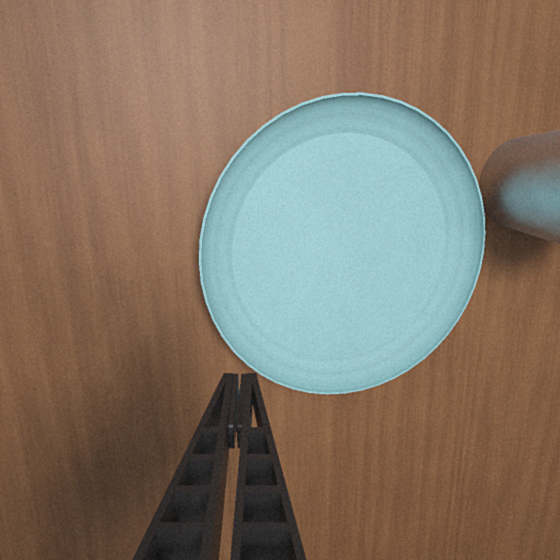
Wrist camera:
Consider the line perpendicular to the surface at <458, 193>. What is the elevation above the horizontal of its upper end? About 62 degrees.
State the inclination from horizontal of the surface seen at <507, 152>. About 84 degrees.
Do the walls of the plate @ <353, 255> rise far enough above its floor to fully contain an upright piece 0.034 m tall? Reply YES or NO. NO.
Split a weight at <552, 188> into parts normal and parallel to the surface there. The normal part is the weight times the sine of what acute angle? About 4 degrees.
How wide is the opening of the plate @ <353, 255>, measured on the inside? About 0.211 m.
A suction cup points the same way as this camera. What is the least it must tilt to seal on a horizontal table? About 20 degrees.
